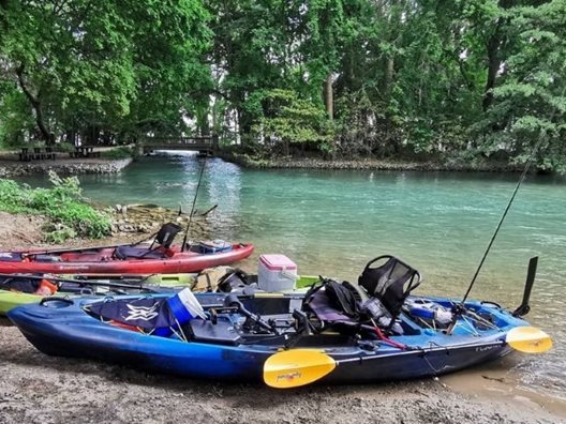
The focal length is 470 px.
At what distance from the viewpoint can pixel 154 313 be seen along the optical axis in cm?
416

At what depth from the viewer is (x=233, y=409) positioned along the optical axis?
3504 millimetres

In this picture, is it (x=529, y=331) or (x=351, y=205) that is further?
(x=351, y=205)

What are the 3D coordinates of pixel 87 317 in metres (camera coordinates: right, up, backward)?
(-1.63, -0.88, -3.86)

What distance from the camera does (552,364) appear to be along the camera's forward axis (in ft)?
16.3

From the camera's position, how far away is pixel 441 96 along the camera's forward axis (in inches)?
1122

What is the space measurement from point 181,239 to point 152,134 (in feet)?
104

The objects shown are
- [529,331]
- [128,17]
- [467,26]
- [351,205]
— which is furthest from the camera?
[467,26]

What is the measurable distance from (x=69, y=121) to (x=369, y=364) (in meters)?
38.2

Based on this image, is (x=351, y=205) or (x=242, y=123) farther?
(x=242, y=123)

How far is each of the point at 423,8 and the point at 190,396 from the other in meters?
27.6

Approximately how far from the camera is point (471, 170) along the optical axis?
26044 mm

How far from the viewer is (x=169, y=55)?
21.7 metres

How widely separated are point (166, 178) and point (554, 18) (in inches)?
728

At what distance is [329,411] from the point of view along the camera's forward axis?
12.2 feet

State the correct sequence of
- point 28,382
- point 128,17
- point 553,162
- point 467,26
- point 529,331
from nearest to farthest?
point 28,382, point 529,331, point 128,17, point 553,162, point 467,26

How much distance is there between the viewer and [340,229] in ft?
36.5

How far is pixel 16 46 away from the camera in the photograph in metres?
15.0

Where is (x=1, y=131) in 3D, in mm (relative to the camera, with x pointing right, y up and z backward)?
(-20776, 5975, -33828)

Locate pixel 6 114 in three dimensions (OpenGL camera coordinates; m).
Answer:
(-19.14, 6.80, -31.79)

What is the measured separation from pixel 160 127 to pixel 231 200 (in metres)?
26.4

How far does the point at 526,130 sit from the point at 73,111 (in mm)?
26093

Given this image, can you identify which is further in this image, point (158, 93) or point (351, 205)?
point (158, 93)
